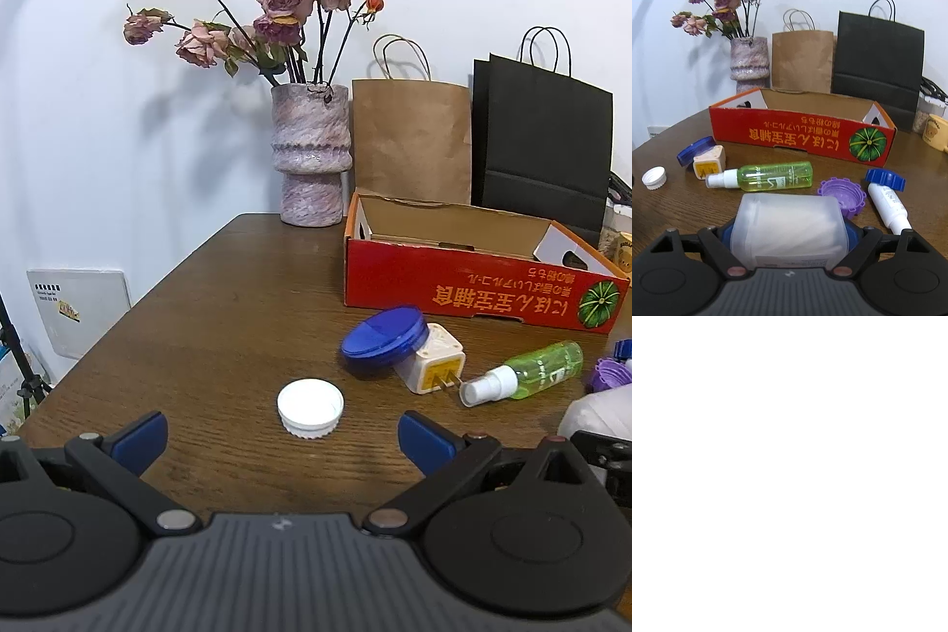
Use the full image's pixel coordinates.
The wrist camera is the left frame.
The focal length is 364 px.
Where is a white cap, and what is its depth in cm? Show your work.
Location: (310, 406)
Endpoints: (277, 408), (343, 408)
Size in pixels = 343 - 277 = 66 px
Physical size ≈ 4.0 cm
Depth = focal length · physical size / size in pixels = 364 · 4.0 / 66 = 22.1 cm
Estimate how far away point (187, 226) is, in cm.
76.5
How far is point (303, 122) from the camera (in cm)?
48.7
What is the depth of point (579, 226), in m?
0.454
